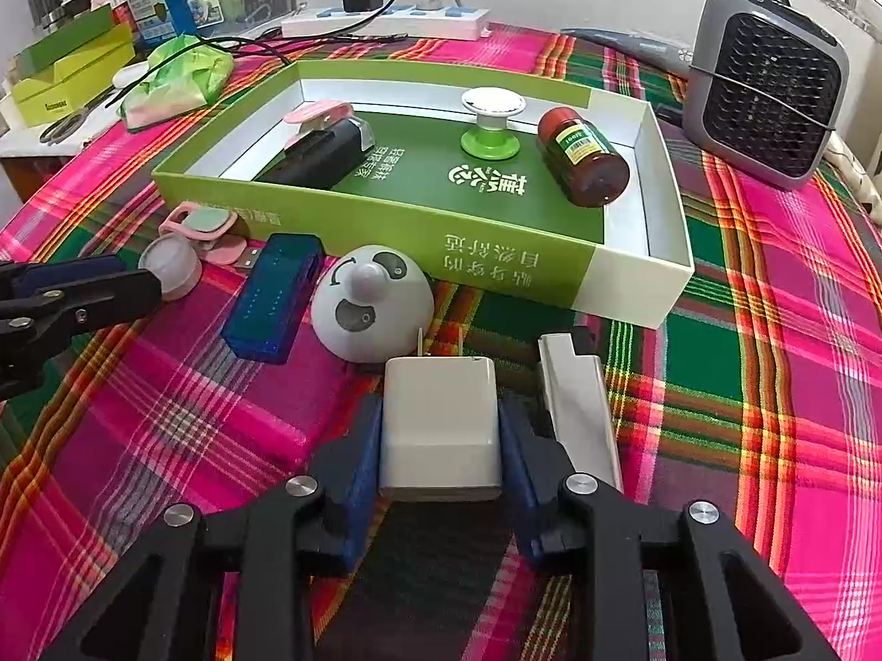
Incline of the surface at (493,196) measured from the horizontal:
1 degree
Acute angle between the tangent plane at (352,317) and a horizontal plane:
24 degrees
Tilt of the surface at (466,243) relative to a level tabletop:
89 degrees
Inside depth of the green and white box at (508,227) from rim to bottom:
33 millimetres
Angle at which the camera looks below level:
55 degrees
